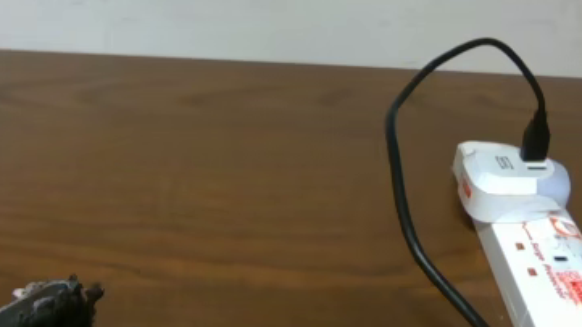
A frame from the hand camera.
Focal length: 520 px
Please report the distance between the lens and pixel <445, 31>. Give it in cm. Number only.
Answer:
59.4
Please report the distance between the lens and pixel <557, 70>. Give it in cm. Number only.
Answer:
61.1
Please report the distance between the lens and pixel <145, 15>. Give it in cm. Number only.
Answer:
60.4
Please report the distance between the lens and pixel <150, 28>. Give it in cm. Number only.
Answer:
61.3
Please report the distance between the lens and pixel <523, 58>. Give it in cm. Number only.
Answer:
60.6
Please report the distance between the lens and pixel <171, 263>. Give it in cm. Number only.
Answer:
35.1
